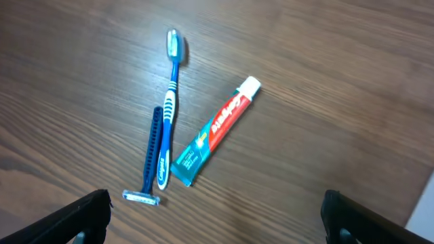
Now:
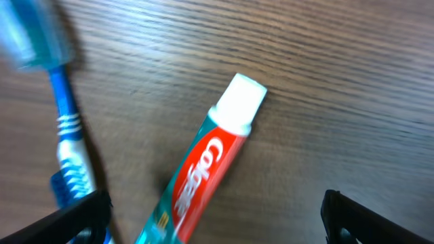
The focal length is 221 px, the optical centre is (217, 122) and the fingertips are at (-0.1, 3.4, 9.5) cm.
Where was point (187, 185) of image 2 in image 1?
[221, 117]
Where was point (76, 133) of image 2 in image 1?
[174, 89]
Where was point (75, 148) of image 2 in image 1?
[172, 95]
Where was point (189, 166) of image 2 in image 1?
[224, 108]
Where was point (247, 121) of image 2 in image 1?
[251, 95]
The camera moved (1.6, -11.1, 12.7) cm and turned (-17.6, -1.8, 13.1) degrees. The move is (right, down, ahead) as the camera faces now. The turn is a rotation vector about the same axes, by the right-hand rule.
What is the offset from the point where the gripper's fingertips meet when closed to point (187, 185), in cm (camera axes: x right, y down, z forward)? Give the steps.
Same point in image 1: (221, 117)
Lens distortion: small
Without the rotation = (221, 117) rotated by (17.6, 1.8, -13.1) degrees = (219, 45)
Parallax in y = 45 - 185 = -140 px
Pixels from centre = 45 - 122 = -77 px
Depth = (focal length * move down - pixels from centre * move ahead) / parallax = (221 * (-11.1) - (-77) * 12.7) / (-140) = (-2453.1 - (-977.9)) / (-140) = -1475.2 / (-140) = 10.5 cm
Right of the camera = (x - centre x) * depth / focal length = (187 - 217) * 10.5 / 221 = -1.4 cm
Down from the camera = (y - centre y) * depth / focal length = (185 - 122) * 10.5 / 221 = 3.0 cm
From the fingertips = (right, down, depth) - fingertips = (-1.4, 3.0, 10.5) - (-0.1, 3.4, 9.5) = (-1.3, -0.4, 1.0) cm
Between the fingers? maybe
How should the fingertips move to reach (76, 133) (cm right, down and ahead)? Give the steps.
Same point in image 1: (174, 89)
Lens distortion: small
Without the rotation = (174, 89) rotated by (17.6, 1.8, -13.1) degrees = (162, 26)
Parallax in y = 26 - 133 = -107 px
Pixels from centre = 26 - 122 = -96 px
Depth = (focal length * move down - pixels from centre * move ahead) / parallax = (221 * (-11.1) - (-96) * 12.7) / (-107) = (-2453.1 - (-1219.2)) / (-107) = -1233.9 / (-107) = 11.5 cm
Right of the camera = (x - centre x) * depth / focal length = (76 - 217) * 11.5 / 221 = -7.3 cm
Down from the camera = (y - centre y) * depth / focal length = (133 - 122) * 11.5 / 221 = 0.6 cm
From the fingertips = (right, down, depth) - fingertips = (-7.3, 0.6, 11.5) - (-0.1, 3.4, 9.5) = (-7.2, -2.8, 2.0) cm
Between the fingers? no
